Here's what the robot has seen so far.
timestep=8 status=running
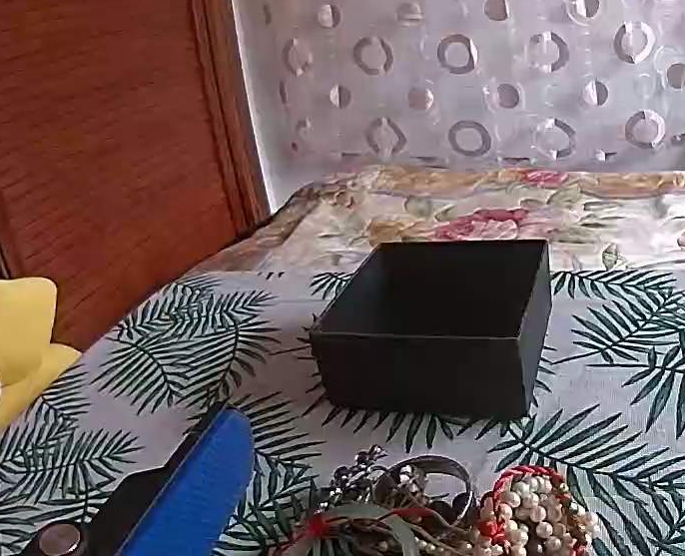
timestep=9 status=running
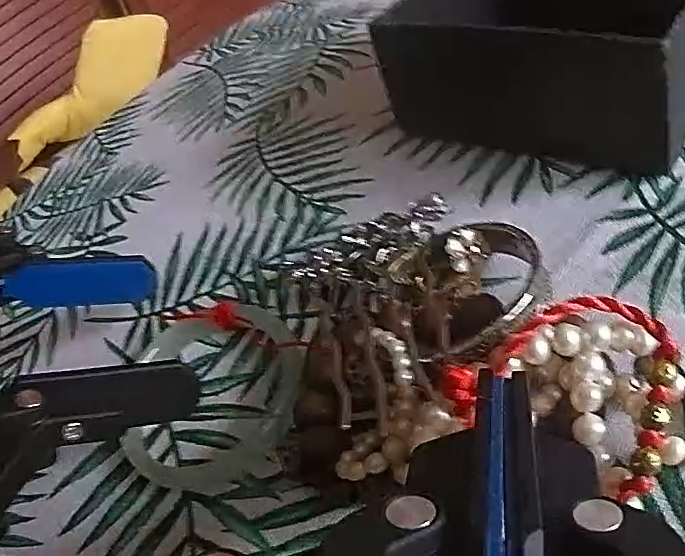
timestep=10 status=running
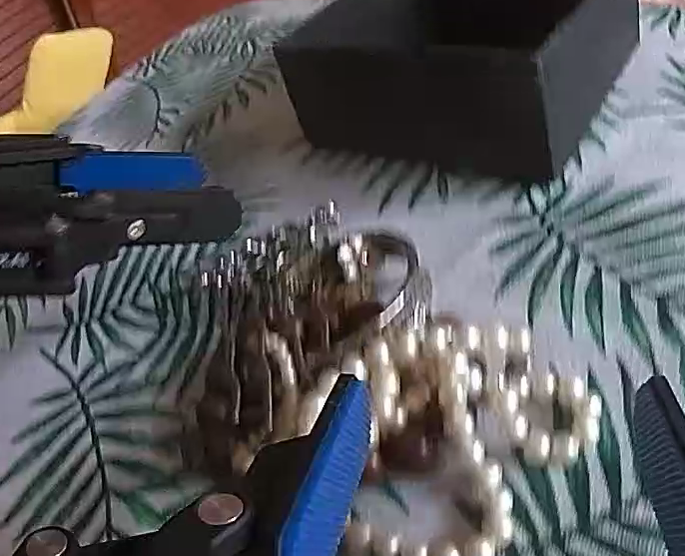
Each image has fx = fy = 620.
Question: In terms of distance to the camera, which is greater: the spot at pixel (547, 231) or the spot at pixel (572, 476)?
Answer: The spot at pixel (547, 231) is more distant.

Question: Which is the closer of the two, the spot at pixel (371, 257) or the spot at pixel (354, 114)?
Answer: Going with the spot at pixel (371, 257).

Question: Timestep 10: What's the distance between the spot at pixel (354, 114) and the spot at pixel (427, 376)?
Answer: Around 13.9 centimeters, point to point.

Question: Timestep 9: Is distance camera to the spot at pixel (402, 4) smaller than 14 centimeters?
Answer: No

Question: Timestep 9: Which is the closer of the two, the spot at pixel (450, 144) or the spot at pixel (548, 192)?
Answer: Looks like the spot at pixel (548, 192).

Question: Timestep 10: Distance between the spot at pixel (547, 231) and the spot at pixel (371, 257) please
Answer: Just about 6.2 centimeters.

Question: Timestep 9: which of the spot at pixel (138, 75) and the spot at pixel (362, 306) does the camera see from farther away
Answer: My answer is the spot at pixel (138, 75).

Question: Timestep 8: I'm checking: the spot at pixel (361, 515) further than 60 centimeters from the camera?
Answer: No

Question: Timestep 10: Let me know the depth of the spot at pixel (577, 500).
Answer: The spot at pixel (577, 500) sits about 13.8 centimeters away.

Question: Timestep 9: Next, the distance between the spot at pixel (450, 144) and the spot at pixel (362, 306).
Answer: About 11.1 centimeters.

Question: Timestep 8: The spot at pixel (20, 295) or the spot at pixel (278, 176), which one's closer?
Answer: The spot at pixel (20, 295) is in front.

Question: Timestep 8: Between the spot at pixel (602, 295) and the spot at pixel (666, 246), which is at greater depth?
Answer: The spot at pixel (666, 246) is the farther one.

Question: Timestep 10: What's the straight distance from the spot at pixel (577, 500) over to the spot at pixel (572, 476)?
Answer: The distance is about 0.7 centimeters.

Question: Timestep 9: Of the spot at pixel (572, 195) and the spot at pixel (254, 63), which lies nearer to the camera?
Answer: Going with the spot at pixel (572, 195).

